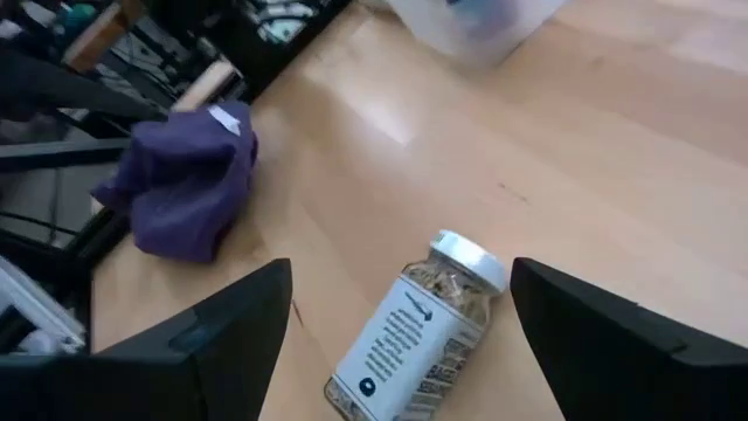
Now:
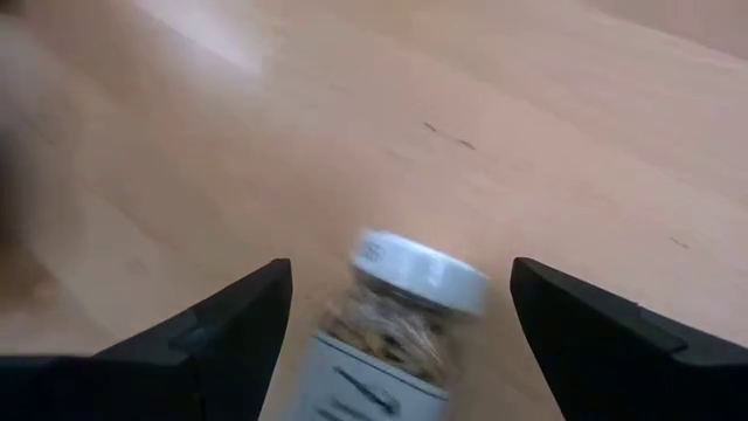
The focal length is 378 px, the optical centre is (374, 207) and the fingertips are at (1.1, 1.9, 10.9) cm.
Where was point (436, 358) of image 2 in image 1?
[461, 299]
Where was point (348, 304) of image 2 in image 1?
[420, 265]
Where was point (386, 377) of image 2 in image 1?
[430, 300]
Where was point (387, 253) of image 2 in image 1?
[448, 239]
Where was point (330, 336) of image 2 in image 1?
[407, 277]
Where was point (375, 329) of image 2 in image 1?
[432, 278]
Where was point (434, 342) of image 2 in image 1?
[462, 292]
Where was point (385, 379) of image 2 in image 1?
[429, 301]
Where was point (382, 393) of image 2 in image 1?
[425, 308]
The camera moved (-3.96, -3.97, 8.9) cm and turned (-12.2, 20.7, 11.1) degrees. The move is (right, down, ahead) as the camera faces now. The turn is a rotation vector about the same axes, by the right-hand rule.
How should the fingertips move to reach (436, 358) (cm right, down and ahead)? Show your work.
In image 1: (461, 299)
Lens distortion: small
Corrected for the turn = (461, 299) rotated by (12.2, -20.7, -11.1) degrees = (330, 211)
Shift in y = 211 - 358 = -147 px
Pixels from centre = 211 - 207 = 4 px
Depth = (focal length × move down - pixels from centre × move ahead) / shift = (378 × (-3.97) - 4 × 8.9) / (-147) = (-1500.66 - 35.6) / (-147) = -1536.26 / (-147) = 10.5 cm
Right of the camera = (x - centre x) × depth / focal length = (436 - 374) × 10.5 / 378 = 1.7 cm
Down from the camera = (y - centre y) × depth / focal length = (358 - 207) × 10.5 / 378 = 4.2 cm
Offset = (right, down, depth) - fingertips = (1.7, 4.2, 10.5) - (1.1, 1.9, 10.9) = (0.6, 2.3, -0.4) cm
Is that point where the fingertips would close? no
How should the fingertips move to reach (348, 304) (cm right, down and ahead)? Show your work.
In image 1: (420, 265)
Lens distortion: small
Corrected for the turn = (420, 265) rotated by (12.2, -20.7, -11.1) degrees = (285, 187)
Shift in y = 187 - 304 = -117 px
Pixels from centre = 187 - 207 = -20 px
Depth = (focal length × move down - pixels from centre × move ahead) / shift = (378 × (-3.97) - (-20) × 8.9) / (-117) = (-1500.66 - (-178)) / (-117) = -1322.66 / (-117) = 11.3 cm
Right of the camera = (x - centre x) × depth / focal length = (348 - 374) × 11.3 / 378 = -0.8 cm
Down from the camera = (y - centre y) × depth / focal length = (304 - 207) × 11.3 / 378 = 2.9 cm
Offset = (right, down, depth) - fingertips = (-0.8, 2.9, 11.3) - (1.1, 1.9, 10.9) = (-1.9, 1.0, 0.4) cm
Is that point where the fingertips would close? maybe
